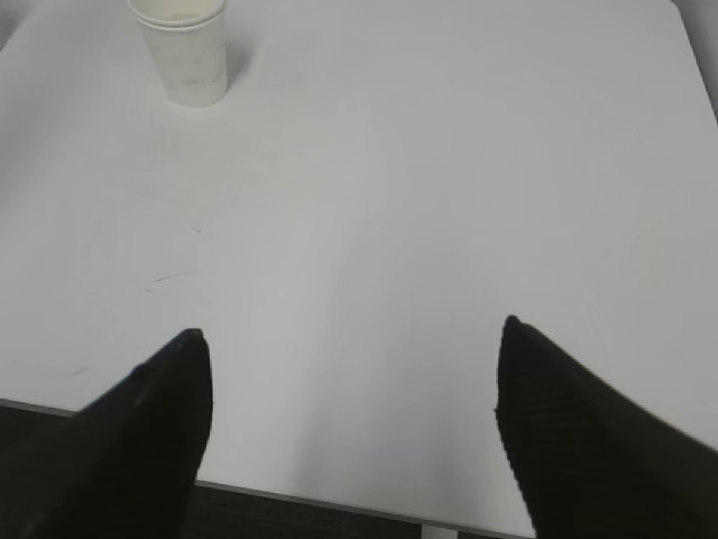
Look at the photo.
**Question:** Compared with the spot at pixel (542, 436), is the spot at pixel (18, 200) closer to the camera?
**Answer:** No

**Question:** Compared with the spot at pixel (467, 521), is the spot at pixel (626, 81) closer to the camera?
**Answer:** No

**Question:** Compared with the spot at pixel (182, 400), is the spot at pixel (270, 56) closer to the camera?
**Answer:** No

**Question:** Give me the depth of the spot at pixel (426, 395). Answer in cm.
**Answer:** 34.7 cm

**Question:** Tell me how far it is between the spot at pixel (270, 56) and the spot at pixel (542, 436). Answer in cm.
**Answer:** 49.7 cm

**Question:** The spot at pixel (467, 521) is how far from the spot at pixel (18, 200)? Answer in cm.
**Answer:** 37.0 cm

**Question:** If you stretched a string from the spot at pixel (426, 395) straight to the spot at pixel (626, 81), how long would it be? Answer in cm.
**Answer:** 41.4 cm

